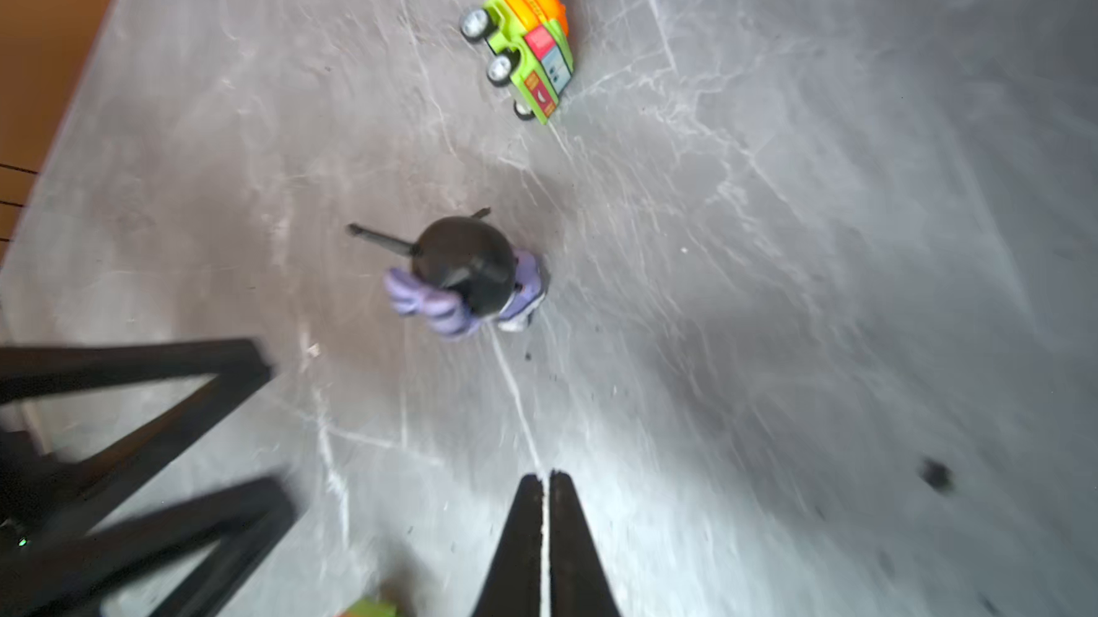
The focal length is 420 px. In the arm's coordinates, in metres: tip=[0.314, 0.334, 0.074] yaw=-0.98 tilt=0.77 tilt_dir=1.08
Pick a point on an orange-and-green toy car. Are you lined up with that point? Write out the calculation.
Orange-and-green toy car: at (522, 25)
Spot straight below the gripper: (607, 439)
Error right in the picture ≈ -0.020 m
Error up in the picture ≈ 0.142 m
Picture right, in the arm's axes = (cos(yaw), sin(yaw)) = (cos(-0.98), sin(-0.98)) = (0.557, -0.830)
Picture up, in the arm's axes = (-sin(yaw), cos(yaw)) = (0.830, 0.557)
Move = error right × picture right + error up × picture up = -0.020 × (0.557, -0.830) + 0.142 × (0.830, 0.557) = (0.107, 0.096) m
Goal = tip + move = (0.314, 0.334) + (0.107, 0.096) = (0.421, 0.430) m
Distance to move = √(0.107² + 0.096²) = 0.144 m
Lined up (within 0.02 m)? 0.144 ≥ 0.02, so no
